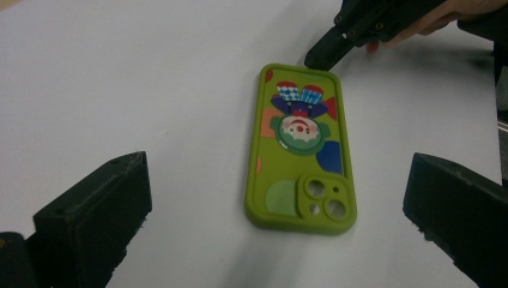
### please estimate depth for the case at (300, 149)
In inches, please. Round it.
It's about 8 in away.

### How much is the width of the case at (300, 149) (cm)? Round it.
Around 7 cm across.

